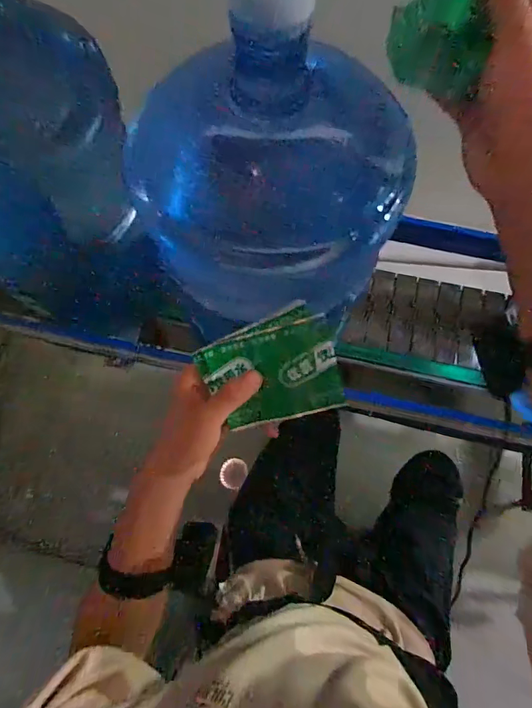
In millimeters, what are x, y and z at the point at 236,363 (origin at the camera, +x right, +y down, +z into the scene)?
(-24, 8, 322)

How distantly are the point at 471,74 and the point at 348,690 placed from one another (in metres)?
0.474

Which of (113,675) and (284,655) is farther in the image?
(284,655)

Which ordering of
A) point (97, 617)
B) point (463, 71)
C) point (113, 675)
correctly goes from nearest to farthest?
point (463, 71) < point (113, 675) < point (97, 617)

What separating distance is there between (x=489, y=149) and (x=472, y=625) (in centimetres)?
66.0

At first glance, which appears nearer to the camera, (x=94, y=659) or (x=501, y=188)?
(x=501, y=188)

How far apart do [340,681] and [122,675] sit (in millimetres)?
181

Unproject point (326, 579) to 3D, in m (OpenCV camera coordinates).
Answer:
(0.087, 0.326, 0.578)

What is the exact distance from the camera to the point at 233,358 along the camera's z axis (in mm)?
321

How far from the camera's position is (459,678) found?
597 millimetres

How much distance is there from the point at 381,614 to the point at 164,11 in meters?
0.927

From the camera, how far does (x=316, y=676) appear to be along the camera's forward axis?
339 mm

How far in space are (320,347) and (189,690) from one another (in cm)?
27.1

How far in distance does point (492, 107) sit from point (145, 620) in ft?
1.697

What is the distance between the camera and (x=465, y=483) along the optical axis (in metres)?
0.654

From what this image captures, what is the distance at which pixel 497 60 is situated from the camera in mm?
252

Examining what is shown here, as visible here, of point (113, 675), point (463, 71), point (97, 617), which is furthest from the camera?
point (97, 617)

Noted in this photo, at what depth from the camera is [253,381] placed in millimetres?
315

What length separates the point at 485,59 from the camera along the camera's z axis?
256 millimetres

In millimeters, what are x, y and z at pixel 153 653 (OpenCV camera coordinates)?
(-108, 290, 387)

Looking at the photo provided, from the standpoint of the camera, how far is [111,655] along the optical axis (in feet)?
1.079

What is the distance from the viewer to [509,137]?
0.265m

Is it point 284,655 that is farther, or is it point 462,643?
point 462,643
